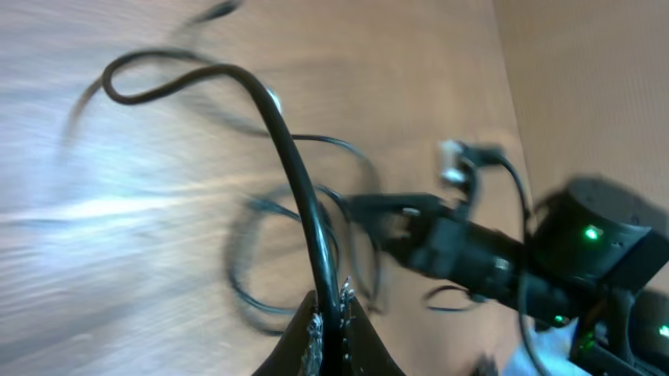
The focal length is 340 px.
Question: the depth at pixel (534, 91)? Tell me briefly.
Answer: Estimated at 813 mm.

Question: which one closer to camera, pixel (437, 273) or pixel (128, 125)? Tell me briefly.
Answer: pixel (128, 125)

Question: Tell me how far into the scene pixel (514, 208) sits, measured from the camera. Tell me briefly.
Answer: 734 mm or so.

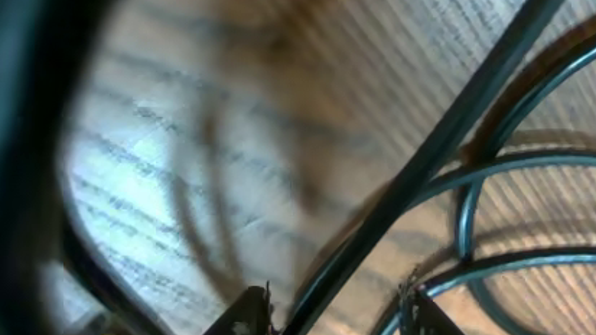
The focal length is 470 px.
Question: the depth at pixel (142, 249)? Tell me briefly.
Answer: Estimated at 125 mm.

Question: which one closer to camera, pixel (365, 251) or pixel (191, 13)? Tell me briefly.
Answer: pixel (191, 13)

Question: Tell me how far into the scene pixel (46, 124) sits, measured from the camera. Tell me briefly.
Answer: 109 mm or so.

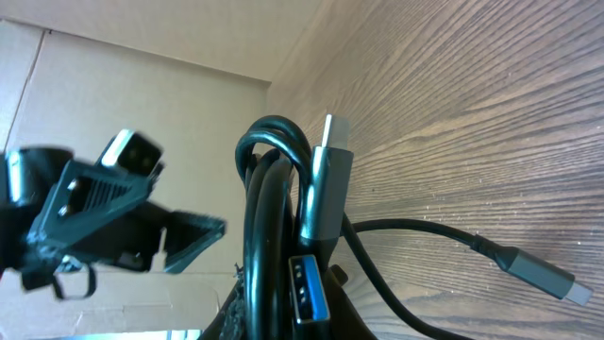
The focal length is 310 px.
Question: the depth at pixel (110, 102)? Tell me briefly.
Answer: Estimated at 903 mm.

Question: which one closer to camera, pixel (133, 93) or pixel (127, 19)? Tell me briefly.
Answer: pixel (127, 19)

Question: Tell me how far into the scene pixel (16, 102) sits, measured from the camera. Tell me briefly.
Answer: 832 mm or so.

